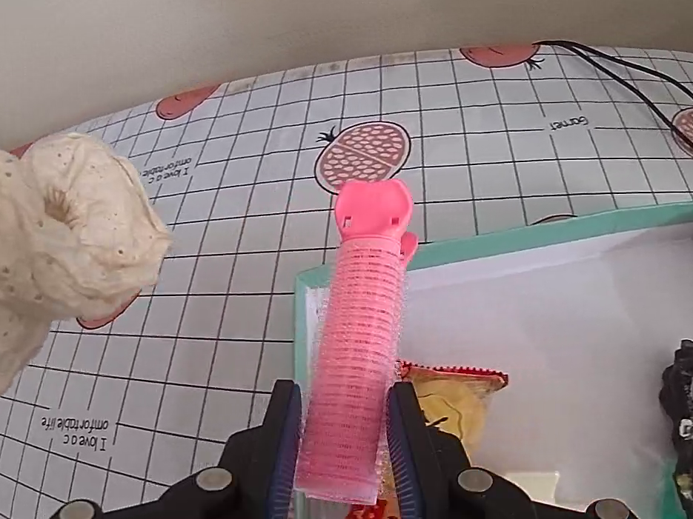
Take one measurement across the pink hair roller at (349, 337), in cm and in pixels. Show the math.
Physical span ≈ 2.3 cm
Opposite edges: (321, 333), (396, 344)
Apparent span = √((396 − 321)² + (344 − 333)²) = 76 px
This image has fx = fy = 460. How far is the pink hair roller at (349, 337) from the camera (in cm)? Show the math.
Depth = focal length × physical span ÷ apparent span = 460 × 2.3 ÷ 76 = 13.9 cm
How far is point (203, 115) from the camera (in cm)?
38.3
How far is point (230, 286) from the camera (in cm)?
27.4
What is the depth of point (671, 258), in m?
0.204
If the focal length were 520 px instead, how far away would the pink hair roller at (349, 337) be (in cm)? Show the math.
Depth = focal length × physical span ÷ apparent span = 520 × 2.3 ÷ 76 = 15.7 cm
